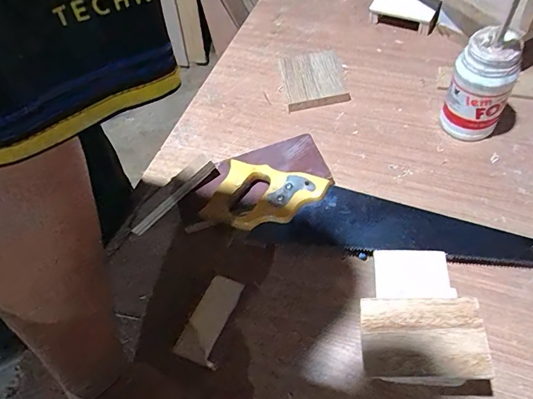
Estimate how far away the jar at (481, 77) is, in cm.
54.2
